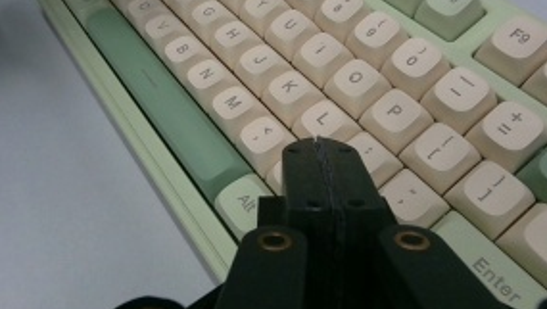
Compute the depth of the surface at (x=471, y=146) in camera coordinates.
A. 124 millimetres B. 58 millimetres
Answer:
A
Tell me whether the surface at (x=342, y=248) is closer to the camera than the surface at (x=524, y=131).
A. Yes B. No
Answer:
A
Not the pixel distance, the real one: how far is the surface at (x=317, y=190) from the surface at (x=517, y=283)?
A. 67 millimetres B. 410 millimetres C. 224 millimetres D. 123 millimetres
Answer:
A
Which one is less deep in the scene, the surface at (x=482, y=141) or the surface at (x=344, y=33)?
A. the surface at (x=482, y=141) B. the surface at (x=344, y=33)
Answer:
A
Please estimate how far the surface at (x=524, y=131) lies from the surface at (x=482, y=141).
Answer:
12 millimetres.
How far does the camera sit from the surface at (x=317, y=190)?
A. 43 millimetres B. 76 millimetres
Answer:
B
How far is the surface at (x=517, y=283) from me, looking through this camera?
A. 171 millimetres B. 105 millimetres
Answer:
B
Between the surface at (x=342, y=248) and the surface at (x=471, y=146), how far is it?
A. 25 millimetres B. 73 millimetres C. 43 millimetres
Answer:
B
